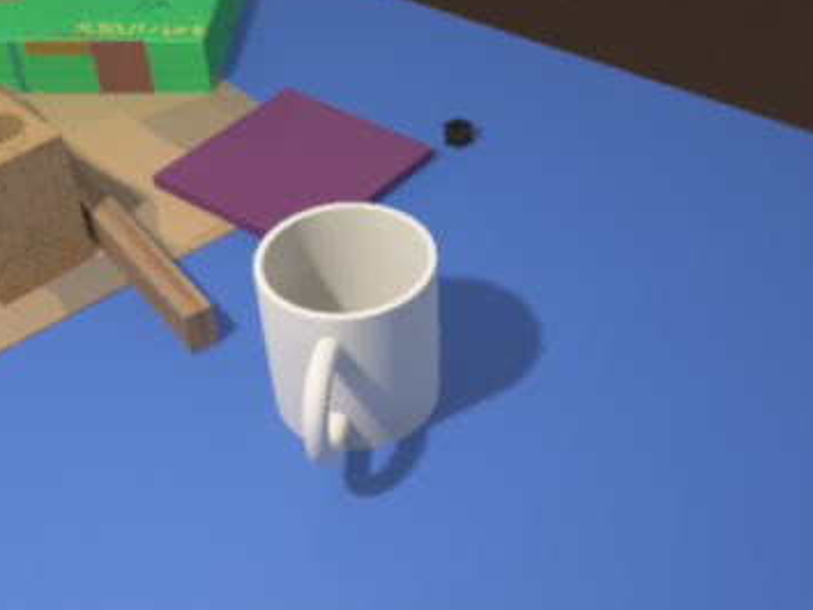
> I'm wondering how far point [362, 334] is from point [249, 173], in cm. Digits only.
21.0
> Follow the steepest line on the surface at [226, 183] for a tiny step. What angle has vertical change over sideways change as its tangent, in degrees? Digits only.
0
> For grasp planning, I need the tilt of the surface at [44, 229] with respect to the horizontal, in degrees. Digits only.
90
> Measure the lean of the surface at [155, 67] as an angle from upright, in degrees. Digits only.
0
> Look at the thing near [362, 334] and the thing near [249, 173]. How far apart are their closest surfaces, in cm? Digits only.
5.9
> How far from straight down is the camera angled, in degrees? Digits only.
49
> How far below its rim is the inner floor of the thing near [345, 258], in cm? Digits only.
7.0
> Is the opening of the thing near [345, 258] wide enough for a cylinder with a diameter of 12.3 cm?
no
